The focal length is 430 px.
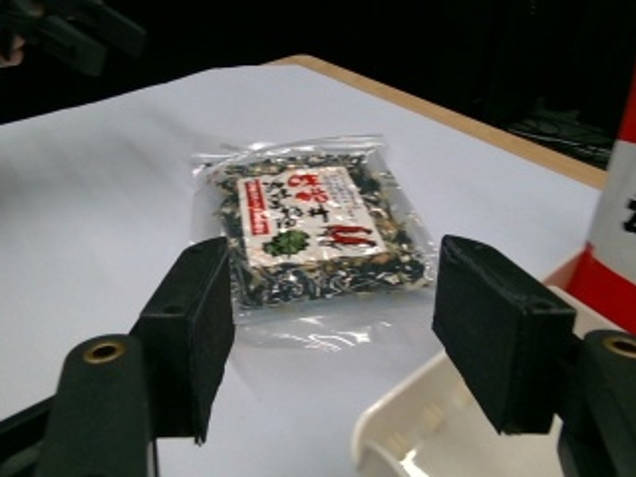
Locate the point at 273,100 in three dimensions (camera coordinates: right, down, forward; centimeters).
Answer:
(-5.8, -17.6, 54.6)

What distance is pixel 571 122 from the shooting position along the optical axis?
1.977 meters

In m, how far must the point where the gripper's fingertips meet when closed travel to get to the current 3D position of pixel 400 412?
0.113

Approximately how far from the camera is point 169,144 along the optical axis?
1.507 feet

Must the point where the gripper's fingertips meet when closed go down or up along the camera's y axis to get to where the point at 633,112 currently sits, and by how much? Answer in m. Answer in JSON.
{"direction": "up", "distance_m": 0.068}

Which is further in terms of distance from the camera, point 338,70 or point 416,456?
point 338,70

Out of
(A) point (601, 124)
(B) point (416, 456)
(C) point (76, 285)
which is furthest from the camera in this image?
(A) point (601, 124)

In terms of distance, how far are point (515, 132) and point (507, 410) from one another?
80.95 inches

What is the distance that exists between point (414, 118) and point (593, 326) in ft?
1.122

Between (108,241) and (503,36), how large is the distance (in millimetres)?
1511

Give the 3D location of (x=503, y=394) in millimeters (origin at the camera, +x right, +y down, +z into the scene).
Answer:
(32, 27, 76)

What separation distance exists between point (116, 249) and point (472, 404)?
0.891 feet

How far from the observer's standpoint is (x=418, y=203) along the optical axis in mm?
378

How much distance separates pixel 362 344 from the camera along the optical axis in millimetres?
259

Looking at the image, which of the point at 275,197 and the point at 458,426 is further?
the point at 275,197

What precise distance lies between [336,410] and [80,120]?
18.19 inches

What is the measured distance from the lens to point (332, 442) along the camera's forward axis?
22.2cm

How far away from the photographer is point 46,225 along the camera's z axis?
35.3cm

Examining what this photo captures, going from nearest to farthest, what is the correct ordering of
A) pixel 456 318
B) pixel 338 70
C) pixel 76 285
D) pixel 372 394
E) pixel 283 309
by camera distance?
1. pixel 456 318
2. pixel 372 394
3. pixel 283 309
4. pixel 76 285
5. pixel 338 70

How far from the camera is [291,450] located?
0.219 m

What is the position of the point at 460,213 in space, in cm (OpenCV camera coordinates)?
(11.9, -2.1, 36.9)

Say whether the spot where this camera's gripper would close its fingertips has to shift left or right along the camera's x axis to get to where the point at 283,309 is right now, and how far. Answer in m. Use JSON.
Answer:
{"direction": "left", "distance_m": 0.025}

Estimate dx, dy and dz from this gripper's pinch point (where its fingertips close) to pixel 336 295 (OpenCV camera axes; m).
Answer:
(0.008, 0.030, 0.167)

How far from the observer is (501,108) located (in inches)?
69.02

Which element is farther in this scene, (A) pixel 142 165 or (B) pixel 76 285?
(A) pixel 142 165

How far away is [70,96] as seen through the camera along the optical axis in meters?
0.938

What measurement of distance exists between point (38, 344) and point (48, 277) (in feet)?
0.207
